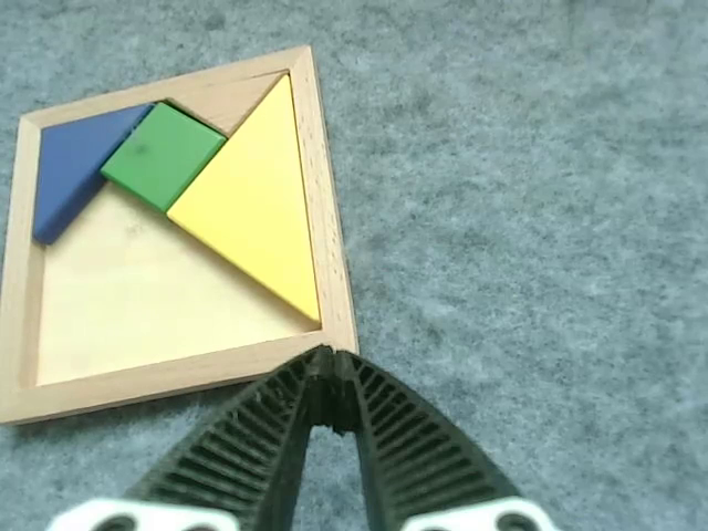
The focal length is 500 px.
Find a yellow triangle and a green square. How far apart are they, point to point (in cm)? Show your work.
Yellow triangle: pixel (260, 204), depth ≈ 16.7 cm
Green square: pixel (164, 155), depth ≈ 17.9 cm
Gap across the image ≈ 4.1 cm
Depth gap = 17.9 - 16.7 = 1.2 cm
Straight-line distance = √(gap across the image² + depth gap²) = √(4.1² + 1.2²) = 4.3 cm
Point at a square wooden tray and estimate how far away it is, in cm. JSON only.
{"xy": [333, 245], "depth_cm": 15.9}
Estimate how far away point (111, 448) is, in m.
0.157
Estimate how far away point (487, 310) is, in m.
0.154
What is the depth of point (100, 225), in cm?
18.3
